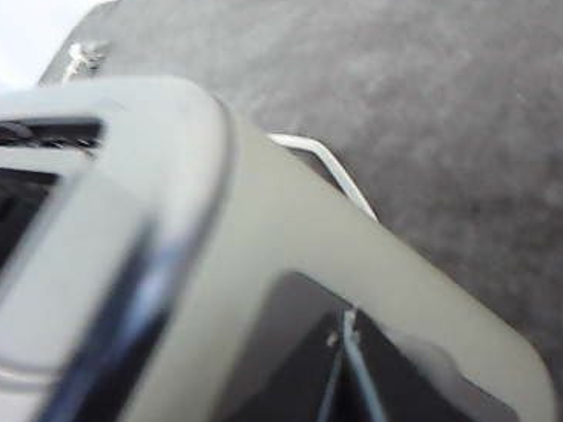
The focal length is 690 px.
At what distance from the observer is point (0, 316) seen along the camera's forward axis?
0.513 feet

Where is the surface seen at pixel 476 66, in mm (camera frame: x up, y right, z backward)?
(79, 107, -370)

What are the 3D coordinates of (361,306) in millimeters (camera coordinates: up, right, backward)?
(-23, 19, -164)

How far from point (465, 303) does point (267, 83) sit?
35.1 cm

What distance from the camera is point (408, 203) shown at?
13.97 inches

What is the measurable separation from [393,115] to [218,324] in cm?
28.5

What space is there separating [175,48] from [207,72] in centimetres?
10.3

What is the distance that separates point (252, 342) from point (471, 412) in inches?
3.13

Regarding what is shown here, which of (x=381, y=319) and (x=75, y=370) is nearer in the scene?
(x=75, y=370)

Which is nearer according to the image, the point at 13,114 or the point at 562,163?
the point at 13,114

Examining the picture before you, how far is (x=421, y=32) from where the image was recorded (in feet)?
1.383

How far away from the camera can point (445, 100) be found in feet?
1.227

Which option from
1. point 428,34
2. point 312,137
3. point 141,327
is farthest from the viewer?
point 312,137

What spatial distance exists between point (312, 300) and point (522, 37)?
261 millimetres

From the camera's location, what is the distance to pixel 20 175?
0.686 feet

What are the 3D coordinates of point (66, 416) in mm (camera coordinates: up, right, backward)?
(-35, -37, -125)

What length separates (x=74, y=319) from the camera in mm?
135

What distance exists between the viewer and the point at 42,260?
15.7 cm

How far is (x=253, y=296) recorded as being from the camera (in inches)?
5.57

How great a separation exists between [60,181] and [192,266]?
0.059 m

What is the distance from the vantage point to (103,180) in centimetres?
15.8

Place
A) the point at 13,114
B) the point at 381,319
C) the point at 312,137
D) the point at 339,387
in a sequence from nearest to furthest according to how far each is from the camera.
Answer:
the point at 339,387 → the point at 381,319 → the point at 13,114 → the point at 312,137

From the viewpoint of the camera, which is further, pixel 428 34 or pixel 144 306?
pixel 428 34
